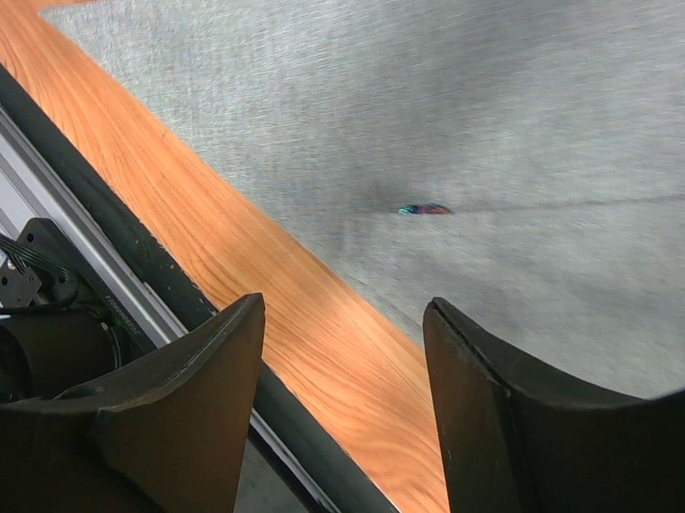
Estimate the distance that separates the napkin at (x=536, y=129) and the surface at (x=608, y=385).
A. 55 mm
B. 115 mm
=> B
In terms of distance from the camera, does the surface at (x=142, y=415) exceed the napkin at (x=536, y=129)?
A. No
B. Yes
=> A
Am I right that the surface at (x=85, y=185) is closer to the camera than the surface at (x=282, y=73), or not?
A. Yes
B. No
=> B
